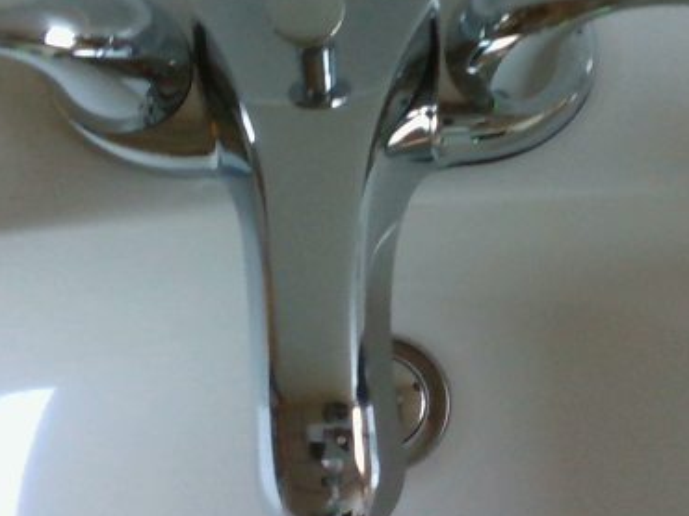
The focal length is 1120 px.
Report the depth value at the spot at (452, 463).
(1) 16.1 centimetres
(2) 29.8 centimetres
(2) 29.8 centimetres
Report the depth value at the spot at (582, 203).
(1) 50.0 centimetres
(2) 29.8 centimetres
(2) 29.8 centimetres
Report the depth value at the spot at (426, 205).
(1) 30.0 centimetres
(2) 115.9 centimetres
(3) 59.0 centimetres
(1) 30.0 centimetres
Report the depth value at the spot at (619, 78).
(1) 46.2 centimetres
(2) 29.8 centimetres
(2) 29.8 centimetres
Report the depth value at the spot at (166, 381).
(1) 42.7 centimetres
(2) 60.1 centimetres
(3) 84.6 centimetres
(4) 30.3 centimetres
(4) 30.3 centimetres
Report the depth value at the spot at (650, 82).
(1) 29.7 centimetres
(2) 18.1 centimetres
(1) 29.7 centimetres
